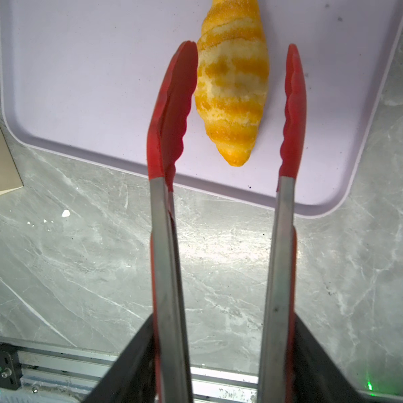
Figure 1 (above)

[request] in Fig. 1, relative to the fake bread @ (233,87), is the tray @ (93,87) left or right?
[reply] left
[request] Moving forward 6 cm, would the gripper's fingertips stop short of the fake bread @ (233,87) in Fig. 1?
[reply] yep
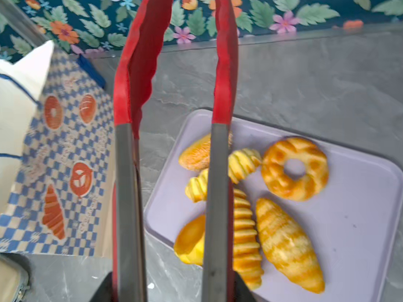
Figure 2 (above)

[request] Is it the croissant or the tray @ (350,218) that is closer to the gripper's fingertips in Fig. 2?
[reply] the croissant
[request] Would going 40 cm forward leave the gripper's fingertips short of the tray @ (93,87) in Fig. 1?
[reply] nope
